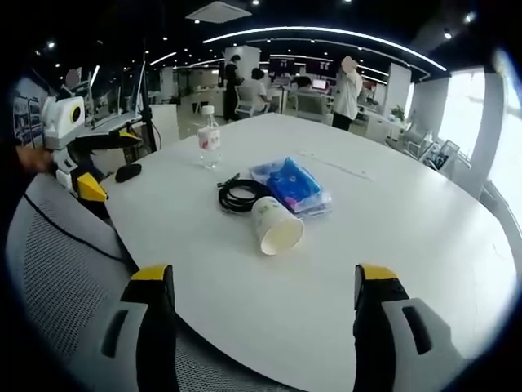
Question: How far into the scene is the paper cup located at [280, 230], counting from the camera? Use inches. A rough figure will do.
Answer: The camera is 10 inches from the paper cup located at [280, 230].

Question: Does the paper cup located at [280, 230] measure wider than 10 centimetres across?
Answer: No

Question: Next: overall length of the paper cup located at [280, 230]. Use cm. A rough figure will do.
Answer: My estimate is 9 centimetres.

